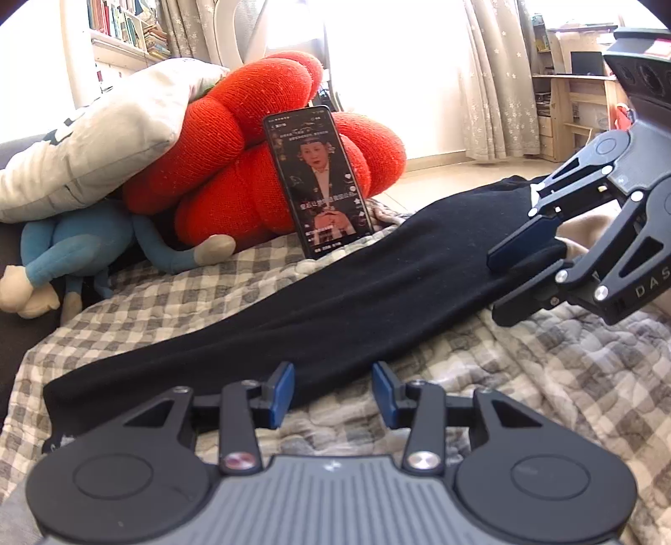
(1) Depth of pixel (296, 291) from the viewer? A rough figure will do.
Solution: That's 0.25 m.
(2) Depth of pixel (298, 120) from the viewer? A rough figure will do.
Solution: That's 0.29 m.
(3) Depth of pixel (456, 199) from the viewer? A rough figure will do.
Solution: That's 0.30 m.
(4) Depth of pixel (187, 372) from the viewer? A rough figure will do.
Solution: That's 0.19 m.
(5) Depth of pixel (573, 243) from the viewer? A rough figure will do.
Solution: That's 0.18 m.
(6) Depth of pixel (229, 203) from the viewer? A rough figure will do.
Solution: That's 0.34 m.
